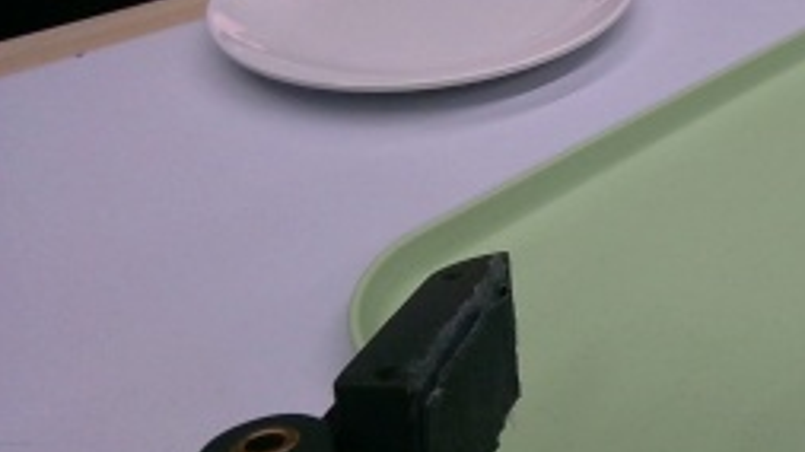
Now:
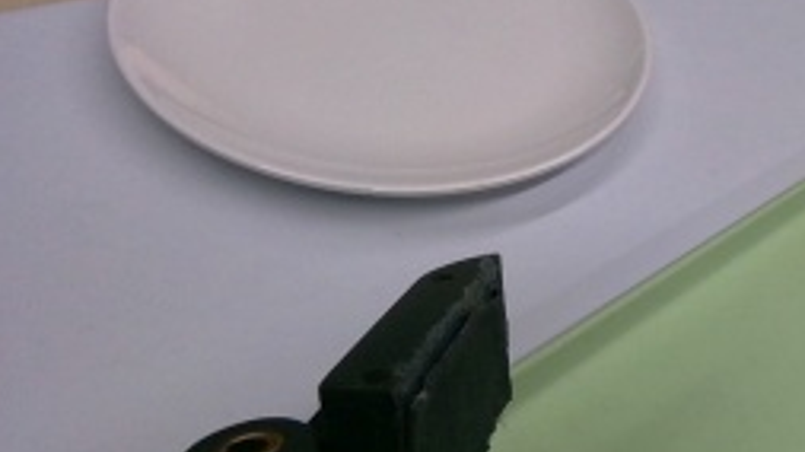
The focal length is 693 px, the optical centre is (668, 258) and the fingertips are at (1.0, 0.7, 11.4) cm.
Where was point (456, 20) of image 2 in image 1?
out of view
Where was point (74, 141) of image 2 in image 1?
[186, 94]
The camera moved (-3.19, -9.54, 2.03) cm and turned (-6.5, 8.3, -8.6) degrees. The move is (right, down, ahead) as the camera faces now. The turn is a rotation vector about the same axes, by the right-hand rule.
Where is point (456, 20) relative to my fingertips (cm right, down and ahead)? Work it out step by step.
Match in image 1: out of view, so can't triangulate
Depth ≈ 31.6 cm
Right of the camera = (x - centre x) * depth / focal length = (456 - 668) * 31.6 / 693 = -9.7 cm
Down from the camera = (y - centre y) * depth / focal length = (20 - 258) * 31.6 / 693 = -10.9 cm
Offset = (right, down, depth) - fingertips = (-9.7, -10.9, 31.6) - (1.0, 0.7, 11.4) = (-10.7, -11.6, 20.2) cm
If I closed now, would that point be between the fingertips? no
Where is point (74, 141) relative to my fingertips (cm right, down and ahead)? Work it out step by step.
Match in image 1: (186, 94)
Lens distortion: small
With the camera's turn undone = (186, 94) rotated by (6.5, -8.3, 8.6) degrees = (36, -110)
Shift in y = -110 - 141 = -251 px
Pixels from centre = -110 - 258 = -368 px
Depth = (focal length * move down - pixels from centre * move ahead) / shift = (693 * (-9.54) - (-368) * 2.03) / (-251) = (-6611.22 - (-747.04)) / (-251) = -5864.18 / (-251) = 23.4 cm
Right of the camera ≈ -20.3 cm
Down from the camera ≈ -4.0 cm
Offset = (right, down, depth) - fingertips = (-20.3, -4.0, 23.4) - (1.0, 0.7, 11.4) = (-21.3, -4.7, 12.0) cm
If I closed now, would that point be between the fingertips? no
